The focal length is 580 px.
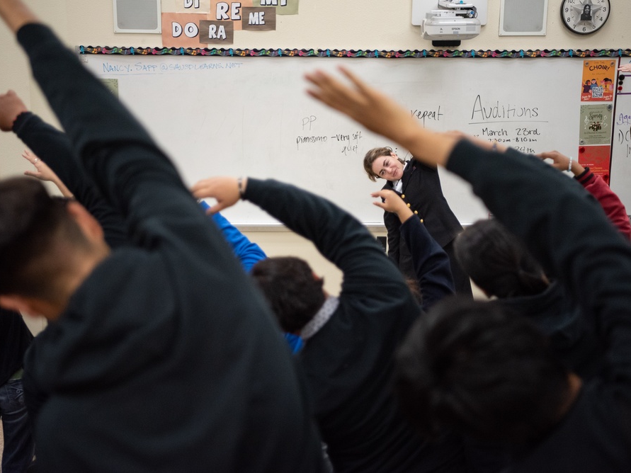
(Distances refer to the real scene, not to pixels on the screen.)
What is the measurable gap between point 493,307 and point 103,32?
375 centimetres

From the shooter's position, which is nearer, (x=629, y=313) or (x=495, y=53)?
(x=629, y=313)

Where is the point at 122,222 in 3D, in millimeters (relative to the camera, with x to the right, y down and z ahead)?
(-382, -27, 1164)

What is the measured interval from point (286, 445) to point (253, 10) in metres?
3.52

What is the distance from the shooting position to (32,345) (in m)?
1.29

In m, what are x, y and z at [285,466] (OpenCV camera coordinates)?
(-0.03, 0.26, 0.66)

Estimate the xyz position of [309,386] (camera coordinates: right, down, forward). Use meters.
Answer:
(-0.01, 0.26, 1.01)

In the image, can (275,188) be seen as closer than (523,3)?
Yes

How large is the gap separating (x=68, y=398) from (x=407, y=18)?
3.62 metres

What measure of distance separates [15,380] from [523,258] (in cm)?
173

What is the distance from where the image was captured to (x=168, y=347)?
60cm

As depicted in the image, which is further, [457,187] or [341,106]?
[457,187]

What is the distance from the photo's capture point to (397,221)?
3.30 metres

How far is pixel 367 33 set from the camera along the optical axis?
12.4 ft

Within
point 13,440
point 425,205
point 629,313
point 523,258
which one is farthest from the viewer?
point 425,205

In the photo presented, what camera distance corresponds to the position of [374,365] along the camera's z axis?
101 cm

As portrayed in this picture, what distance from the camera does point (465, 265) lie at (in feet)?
3.73

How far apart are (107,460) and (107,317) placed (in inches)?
6.0

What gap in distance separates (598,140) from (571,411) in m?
3.66

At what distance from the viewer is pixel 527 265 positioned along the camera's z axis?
111cm

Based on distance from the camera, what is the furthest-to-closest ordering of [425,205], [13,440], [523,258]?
[425,205]
[13,440]
[523,258]

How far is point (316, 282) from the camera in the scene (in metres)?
1.11

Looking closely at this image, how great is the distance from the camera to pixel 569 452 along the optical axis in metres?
0.62
